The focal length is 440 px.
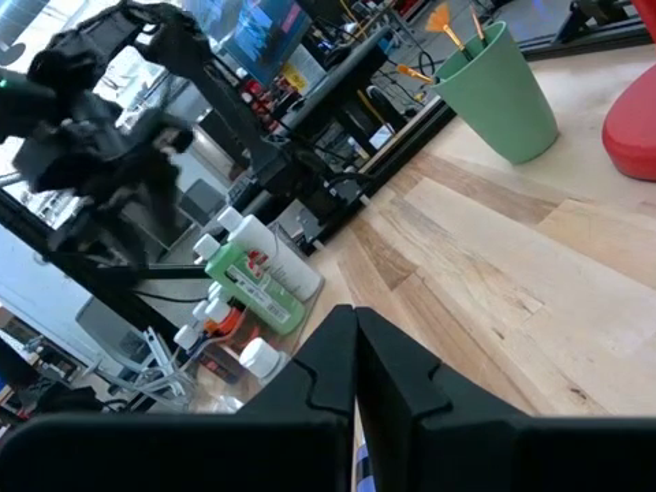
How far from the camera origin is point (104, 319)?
297.0 cm

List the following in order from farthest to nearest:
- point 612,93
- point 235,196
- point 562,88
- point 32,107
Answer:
point 235,196
point 562,88
point 612,93
point 32,107

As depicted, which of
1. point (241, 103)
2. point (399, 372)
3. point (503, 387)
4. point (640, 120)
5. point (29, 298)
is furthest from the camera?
point (29, 298)

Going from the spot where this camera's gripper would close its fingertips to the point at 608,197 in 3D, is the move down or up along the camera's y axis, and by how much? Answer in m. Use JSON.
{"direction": "up", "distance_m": 0.056}

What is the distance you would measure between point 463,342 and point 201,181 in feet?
15.021

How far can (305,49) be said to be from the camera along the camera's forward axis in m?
1.376

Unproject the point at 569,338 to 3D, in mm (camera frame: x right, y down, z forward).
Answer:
(150, 58, 281)

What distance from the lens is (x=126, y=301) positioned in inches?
30.27

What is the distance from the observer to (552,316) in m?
0.303

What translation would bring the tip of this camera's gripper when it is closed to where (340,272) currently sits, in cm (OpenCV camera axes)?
(1.0, 1.7, 50.4)

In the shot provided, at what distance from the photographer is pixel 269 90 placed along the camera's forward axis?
141.7 cm

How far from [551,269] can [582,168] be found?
0.389ft

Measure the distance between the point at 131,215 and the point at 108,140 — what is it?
0.241 feet

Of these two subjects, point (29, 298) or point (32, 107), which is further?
point (29, 298)

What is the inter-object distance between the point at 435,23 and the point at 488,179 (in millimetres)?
175

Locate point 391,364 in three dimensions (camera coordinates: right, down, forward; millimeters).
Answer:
(10, 20, 74)

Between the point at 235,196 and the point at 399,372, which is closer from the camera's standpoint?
the point at 399,372

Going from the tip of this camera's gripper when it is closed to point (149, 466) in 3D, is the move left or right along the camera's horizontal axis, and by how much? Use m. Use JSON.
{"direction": "left", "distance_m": 0.022}

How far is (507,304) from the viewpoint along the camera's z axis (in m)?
0.342

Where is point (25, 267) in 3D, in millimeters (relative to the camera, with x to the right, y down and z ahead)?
(-2385, 167, 3414)

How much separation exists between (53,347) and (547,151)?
13.194ft

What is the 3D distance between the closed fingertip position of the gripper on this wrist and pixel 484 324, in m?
0.264

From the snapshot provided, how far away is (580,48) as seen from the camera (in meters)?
0.556

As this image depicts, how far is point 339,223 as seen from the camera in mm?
753

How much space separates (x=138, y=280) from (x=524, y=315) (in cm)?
66.0

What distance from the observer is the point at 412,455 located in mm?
62

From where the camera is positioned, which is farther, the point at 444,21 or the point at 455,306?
the point at 444,21
